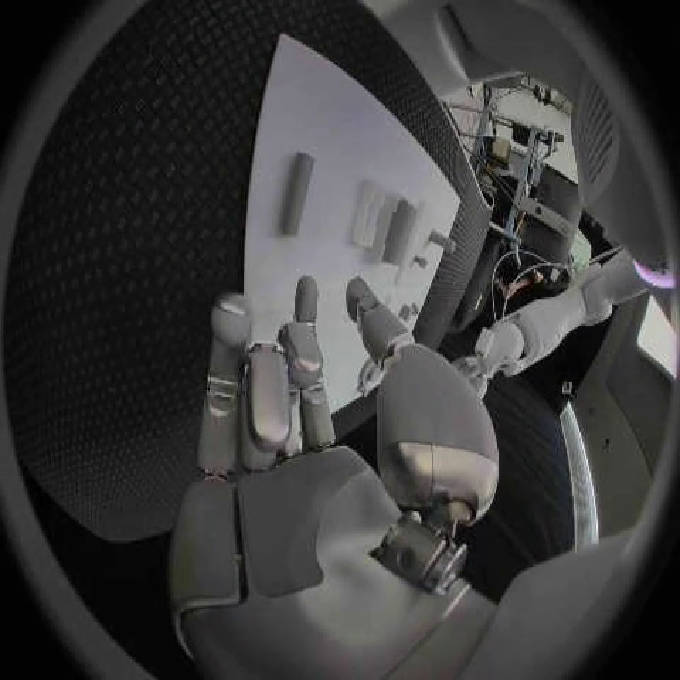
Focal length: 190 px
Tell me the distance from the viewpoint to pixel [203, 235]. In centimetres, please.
10.9 centimetres
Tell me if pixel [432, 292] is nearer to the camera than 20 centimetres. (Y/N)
N
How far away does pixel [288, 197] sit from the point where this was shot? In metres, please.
0.130 metres
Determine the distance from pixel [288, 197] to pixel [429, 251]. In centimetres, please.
27.5 centimetres
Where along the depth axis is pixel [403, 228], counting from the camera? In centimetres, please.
18.9 centimetres
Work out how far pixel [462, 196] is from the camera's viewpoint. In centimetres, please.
30.7 centimetres
